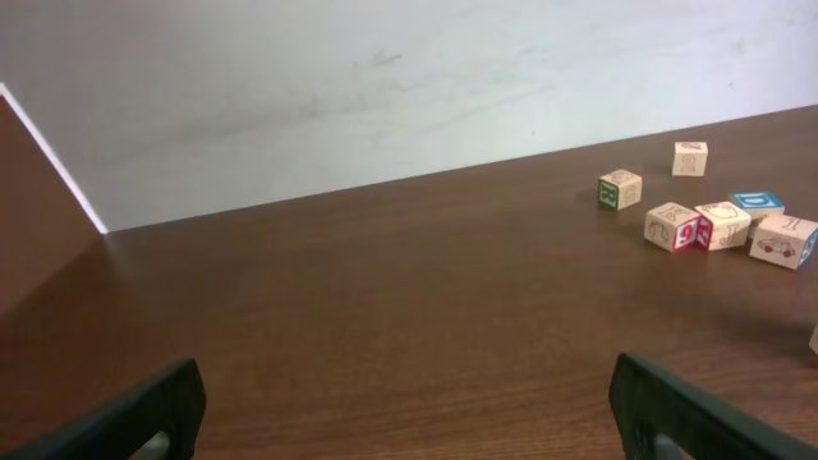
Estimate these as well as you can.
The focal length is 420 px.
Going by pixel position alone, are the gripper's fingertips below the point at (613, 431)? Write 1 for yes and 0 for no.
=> 0.
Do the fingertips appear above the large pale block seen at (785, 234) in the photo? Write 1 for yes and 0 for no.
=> 0.
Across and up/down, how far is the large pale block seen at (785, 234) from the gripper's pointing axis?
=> Right by 0.288 metres, down by 0.069 metres.
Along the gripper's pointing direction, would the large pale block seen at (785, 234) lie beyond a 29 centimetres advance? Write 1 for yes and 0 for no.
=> 0
